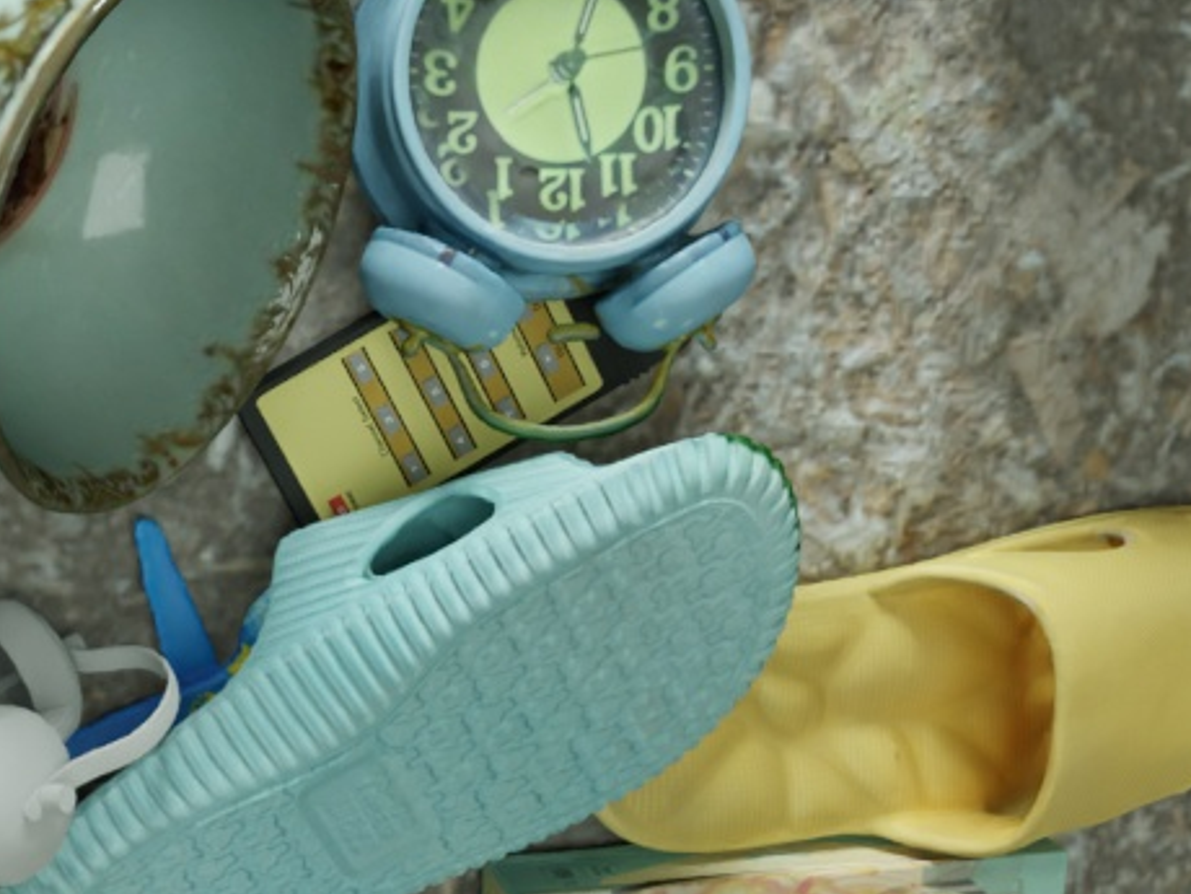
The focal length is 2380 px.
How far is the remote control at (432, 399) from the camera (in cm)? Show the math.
Opposite edges: (269, 471), (676, 350)
Actual size across the line of sight ≈ 12.8 cm
Size in pixels = √((676 - 269)² + (471 - 350)²) = 425 px
Depth = focal length · actual size / size in pixels = 2380 · 12.8 / 425 = 71.7 cm
